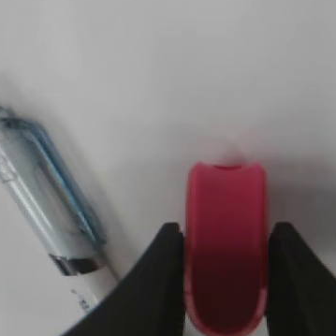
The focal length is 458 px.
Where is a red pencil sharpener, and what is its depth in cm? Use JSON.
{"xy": [225, 247], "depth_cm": 10.4}
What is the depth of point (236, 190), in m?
0.107
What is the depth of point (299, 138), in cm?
13.0
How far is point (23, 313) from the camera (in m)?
0.143
